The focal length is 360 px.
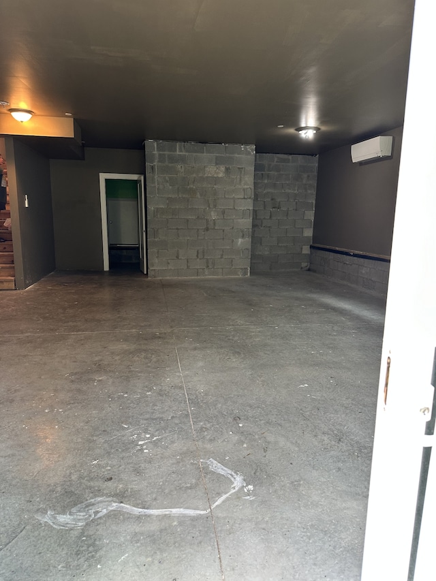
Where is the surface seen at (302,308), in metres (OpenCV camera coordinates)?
(1.14, 0.24, 4.86)

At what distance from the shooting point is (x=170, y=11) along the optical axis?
2.42 meters

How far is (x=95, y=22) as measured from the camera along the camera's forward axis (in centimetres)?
256

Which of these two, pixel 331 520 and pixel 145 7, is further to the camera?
pixel 145 7

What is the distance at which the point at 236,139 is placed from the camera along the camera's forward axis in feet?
21.1

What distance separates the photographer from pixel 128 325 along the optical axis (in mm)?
3977

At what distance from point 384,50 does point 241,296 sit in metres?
3.45

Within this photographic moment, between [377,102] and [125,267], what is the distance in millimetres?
6273

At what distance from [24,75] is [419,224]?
4237 millimetres

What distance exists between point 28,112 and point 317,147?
5052 mm

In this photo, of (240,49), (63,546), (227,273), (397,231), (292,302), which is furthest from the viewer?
(227,273)

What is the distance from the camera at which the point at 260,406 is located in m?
2.29

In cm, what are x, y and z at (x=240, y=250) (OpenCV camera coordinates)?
(45, -82, 726)

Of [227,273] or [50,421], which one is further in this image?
[227,273]

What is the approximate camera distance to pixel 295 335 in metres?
3.70

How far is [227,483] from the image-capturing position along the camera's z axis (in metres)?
1.62

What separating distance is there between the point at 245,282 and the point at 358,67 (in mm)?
4062

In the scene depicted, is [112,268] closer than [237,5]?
No

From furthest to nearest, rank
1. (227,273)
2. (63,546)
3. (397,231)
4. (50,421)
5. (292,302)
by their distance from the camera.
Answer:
(227,273) → (292,302) → (50,421) → (63,546) → (397,231)

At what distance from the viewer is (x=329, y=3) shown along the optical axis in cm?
231

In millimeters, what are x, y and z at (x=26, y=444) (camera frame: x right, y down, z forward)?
(-1007, 808, 1877)

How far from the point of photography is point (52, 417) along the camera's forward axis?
2133 millimetres

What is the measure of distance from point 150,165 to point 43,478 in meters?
5.92
